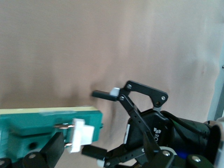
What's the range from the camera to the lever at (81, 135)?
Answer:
16.5 centimetres or so.
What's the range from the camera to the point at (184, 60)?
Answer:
36.8 centimetres or so.
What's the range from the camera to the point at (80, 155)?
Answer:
22.6 centimetres or so.
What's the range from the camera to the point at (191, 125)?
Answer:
17.2 centimetres or so.
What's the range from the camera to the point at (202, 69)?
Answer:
45.4 centimetres or so.
